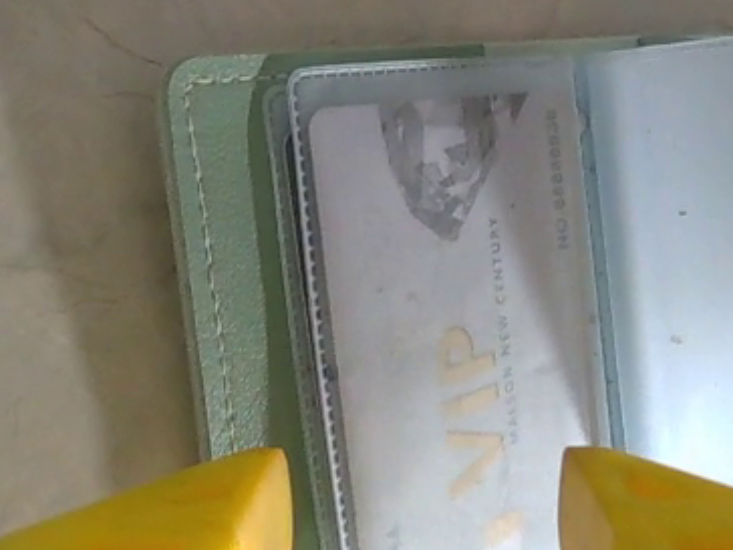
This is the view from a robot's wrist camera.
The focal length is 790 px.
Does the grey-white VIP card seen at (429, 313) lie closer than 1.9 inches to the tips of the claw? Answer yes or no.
yes
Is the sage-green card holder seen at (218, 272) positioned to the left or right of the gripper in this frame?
left
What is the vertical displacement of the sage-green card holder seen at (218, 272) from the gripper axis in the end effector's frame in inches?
0.7 inches up
